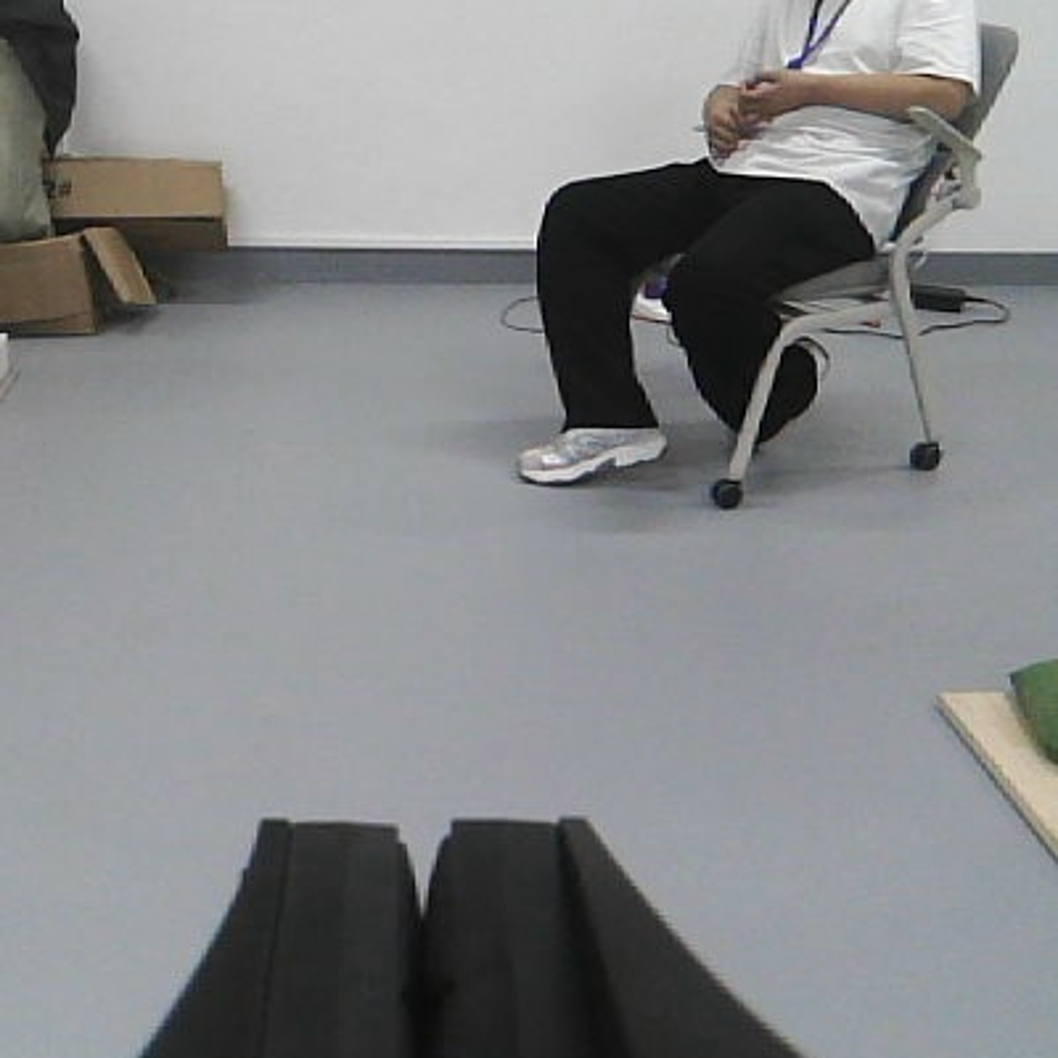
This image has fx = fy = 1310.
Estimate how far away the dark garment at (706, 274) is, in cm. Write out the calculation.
Actual size ≈ 45.4 cm
Edge pixels: (706, 162), (706, 398)
Size in pixels = 398 − 162 = 236 px
Distance = focal length × actual size / size in pixels = 1310 × 45.4 / 236 = 252.0 cm
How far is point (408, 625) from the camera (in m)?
2.045
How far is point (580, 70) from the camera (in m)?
3.653
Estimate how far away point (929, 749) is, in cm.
176.1
